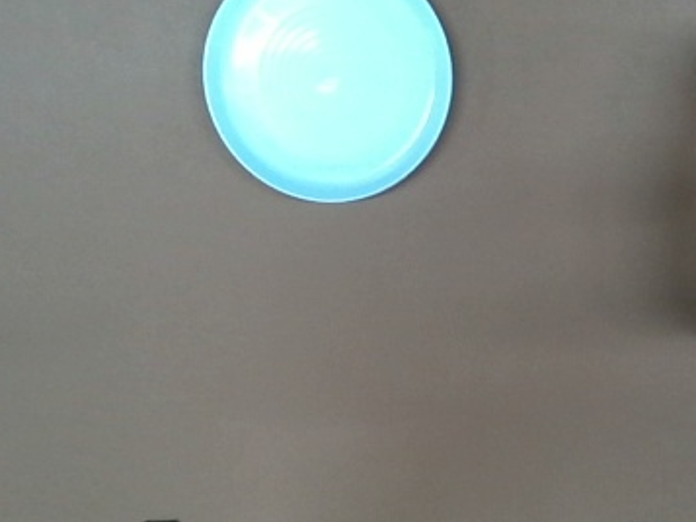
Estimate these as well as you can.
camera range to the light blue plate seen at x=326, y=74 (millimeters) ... 587
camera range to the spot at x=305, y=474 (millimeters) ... 668
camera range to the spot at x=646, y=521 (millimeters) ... 646
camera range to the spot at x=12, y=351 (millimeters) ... 669
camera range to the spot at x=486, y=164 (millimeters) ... 594
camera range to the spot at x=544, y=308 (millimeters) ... 614
